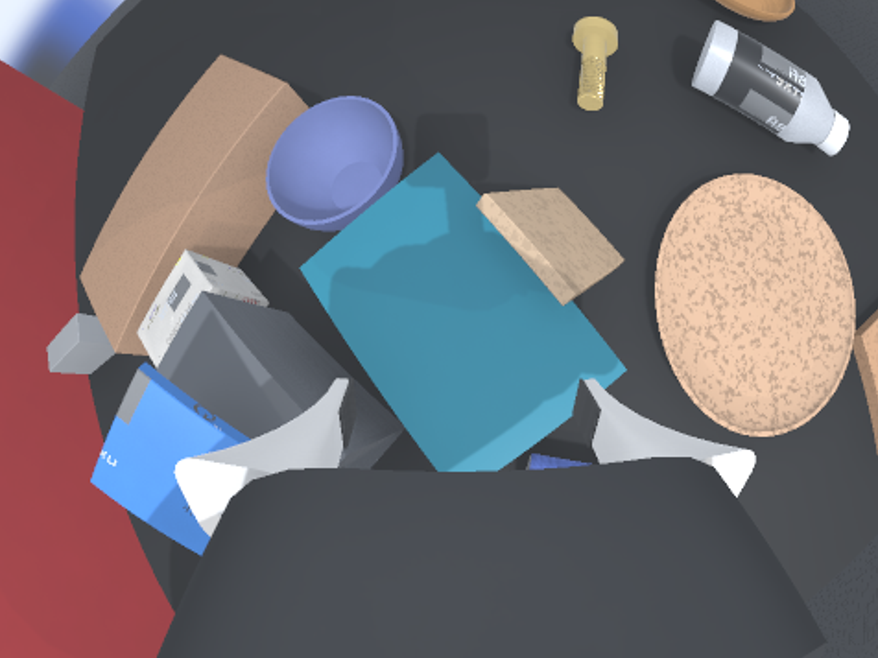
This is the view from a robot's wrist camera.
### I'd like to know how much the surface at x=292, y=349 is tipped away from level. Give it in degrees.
Roughly 90 degrees

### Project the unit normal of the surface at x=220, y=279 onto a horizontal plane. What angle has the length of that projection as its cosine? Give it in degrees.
Roughly 1 degree

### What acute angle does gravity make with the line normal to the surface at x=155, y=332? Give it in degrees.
Roughly 0 degrees

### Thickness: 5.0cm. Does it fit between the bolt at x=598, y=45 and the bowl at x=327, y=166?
Yep

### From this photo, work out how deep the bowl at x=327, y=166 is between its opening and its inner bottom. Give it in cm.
Roughly 4.1cm

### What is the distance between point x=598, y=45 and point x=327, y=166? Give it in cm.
Roughly 19.2cm

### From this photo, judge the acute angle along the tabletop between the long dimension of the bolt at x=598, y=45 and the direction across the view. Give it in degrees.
Roughly 75 degrees

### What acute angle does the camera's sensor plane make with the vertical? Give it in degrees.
Roughly 77 degrees

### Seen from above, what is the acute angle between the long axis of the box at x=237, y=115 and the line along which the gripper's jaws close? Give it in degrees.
Roughly 53 degrees

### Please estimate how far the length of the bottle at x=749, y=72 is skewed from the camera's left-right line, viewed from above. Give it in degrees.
Roughly 30 degrees

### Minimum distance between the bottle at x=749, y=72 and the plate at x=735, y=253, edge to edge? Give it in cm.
Roughly 3.4cm

